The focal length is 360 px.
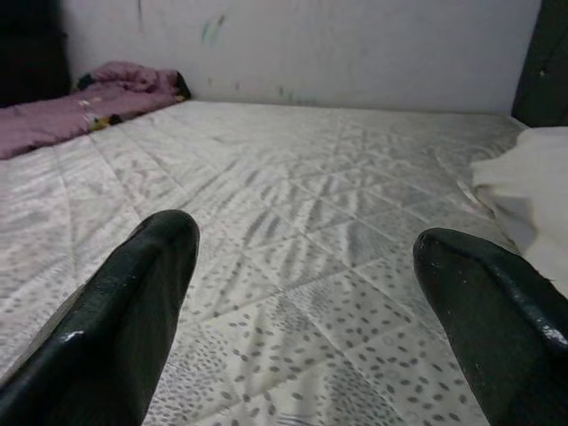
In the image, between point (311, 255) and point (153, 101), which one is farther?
point (153, 101)

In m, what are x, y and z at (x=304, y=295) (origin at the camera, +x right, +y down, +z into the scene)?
(0.022, 0.090, 0.395)

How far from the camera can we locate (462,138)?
3.220 ft

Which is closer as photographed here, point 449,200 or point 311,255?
point 311,255

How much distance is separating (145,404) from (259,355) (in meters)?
0.263

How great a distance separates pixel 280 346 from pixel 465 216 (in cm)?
40.0

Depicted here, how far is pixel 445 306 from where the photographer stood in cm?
8.7

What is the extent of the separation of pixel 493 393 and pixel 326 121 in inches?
45.28

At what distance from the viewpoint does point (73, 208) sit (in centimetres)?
59.0

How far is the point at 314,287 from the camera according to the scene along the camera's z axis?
406mm

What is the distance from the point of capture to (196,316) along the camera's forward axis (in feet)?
1.190

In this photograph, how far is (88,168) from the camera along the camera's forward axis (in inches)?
30.08

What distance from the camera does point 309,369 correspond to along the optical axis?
308 mm

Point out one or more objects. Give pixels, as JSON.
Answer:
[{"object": "purple blanket", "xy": [81, 103]}, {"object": "white wall", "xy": [354, 45]}]

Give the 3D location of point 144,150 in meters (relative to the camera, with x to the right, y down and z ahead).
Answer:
(-0.341, -0.151, 0.874)

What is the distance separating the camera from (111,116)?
112.0 cm

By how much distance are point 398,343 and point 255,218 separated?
29.0 centimetres

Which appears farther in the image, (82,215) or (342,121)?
(342,121)
